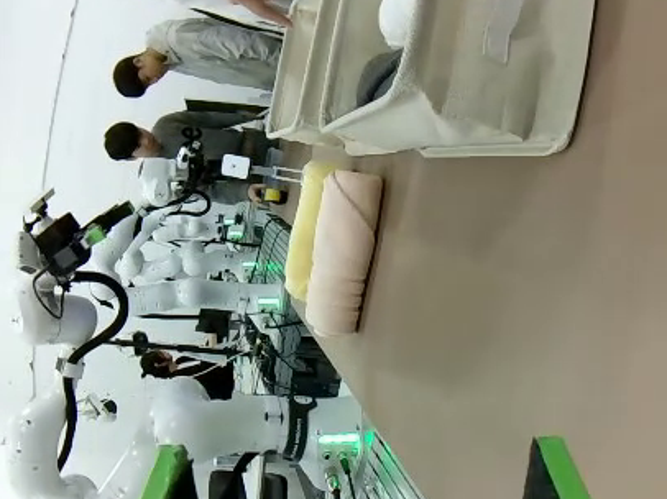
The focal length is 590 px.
Operator: How broad is the pale pink towel @ (344, 240)?
Robot: 7.1 cm
Operator: Give an estimate of the overall length of the pale pink towel @ (344, 240).
Robot: 21.1 cm
Operator: Please tell me the depth of the pale pink towel @ (344, 240) as seen from the camera.
Robot: 73.3 cm
